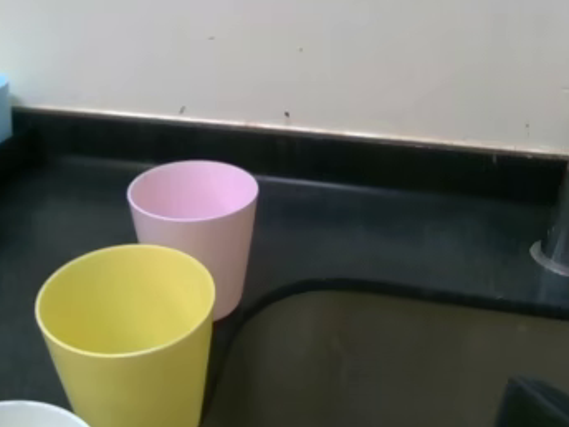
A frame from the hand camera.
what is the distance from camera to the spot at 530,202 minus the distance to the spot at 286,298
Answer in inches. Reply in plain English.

From the viewpoint, the spot at 530,202 is farther than the spot at 286,298 by approximately 4.6in.

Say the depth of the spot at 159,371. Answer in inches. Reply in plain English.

The spot at 159,371 lies at roughly 8.2in from the camera.

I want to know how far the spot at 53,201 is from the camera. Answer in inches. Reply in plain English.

The depth of the spot at 53,201 is 18.2in.

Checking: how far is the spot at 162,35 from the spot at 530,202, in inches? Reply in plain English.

In the real scene, the spot at 162,35 and the spot at 530,202 are separated by 13.9in, point to point.

